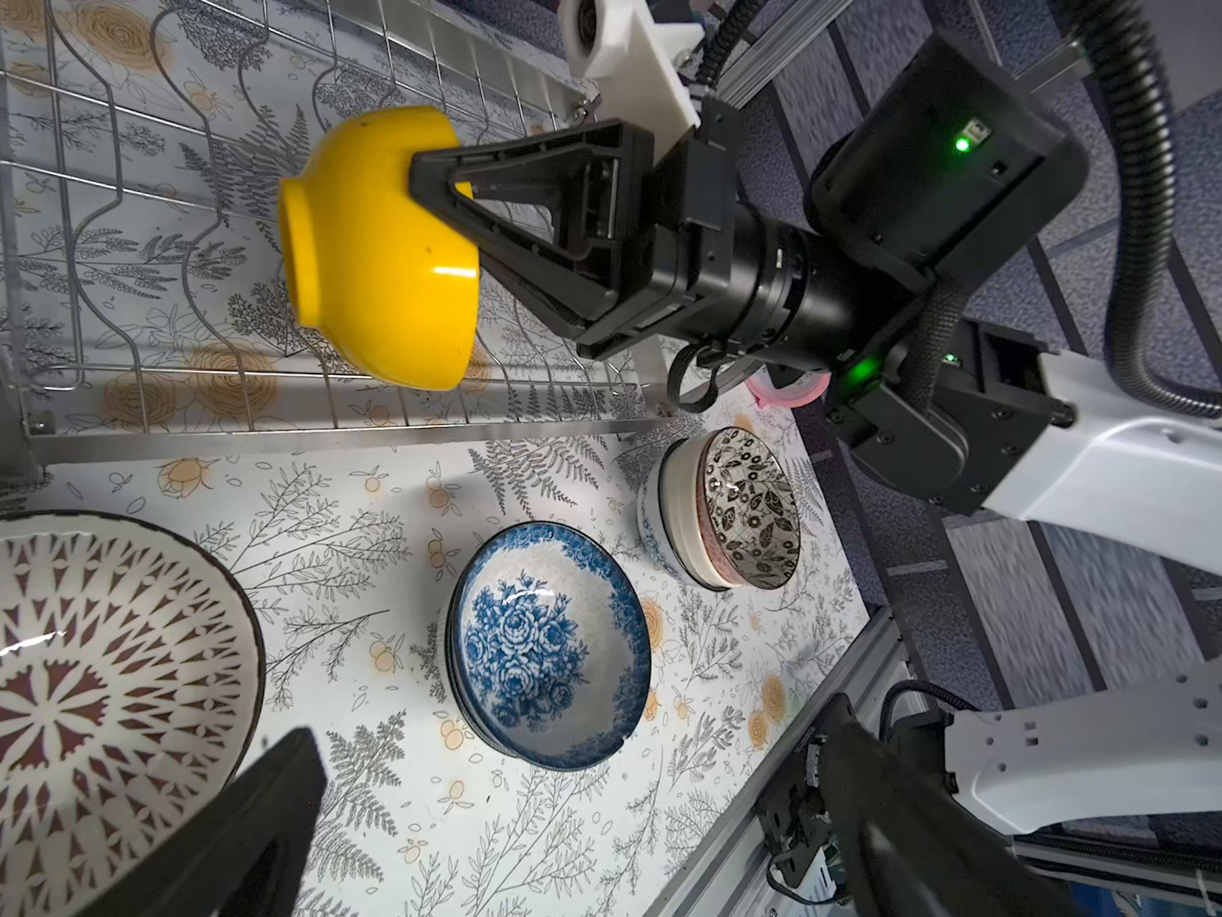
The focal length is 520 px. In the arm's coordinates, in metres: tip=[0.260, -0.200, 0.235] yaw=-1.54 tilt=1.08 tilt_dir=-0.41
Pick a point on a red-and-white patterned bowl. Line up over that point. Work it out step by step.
Red-and-white patterned bowl: at (25, 698)
Going straight down, the gripper lands at: (287, 733)
Offset right in the picture: about -0.095 m
Offset up in the picture: about 0.012 m
Picture right, in the arm's axes = (cos(yaw), sin(yaw)) = (cos(-1.54), sin(-1.54)) = (0.031, -1.000)
Picture up, in the arm's axes = (-sin(yaw), cos(yaw)) = (1.000, 0.031)
Move = offset right * picture right + offset up * picture up = -0.095 * (0.031, -1.000) + 0.012 * (1.000, 0.031) = (0.009, 0.095) m
Goal = tip + move = (0.260, -0.200) + (0.009, 0.095) = (0.269, -0.105) m
Length of the move = sqrt(0.009^2 + 0.095^2) = 0.095 m
Lined up before moving (within 0.02 m)? 0.095 >= 0.02, so no
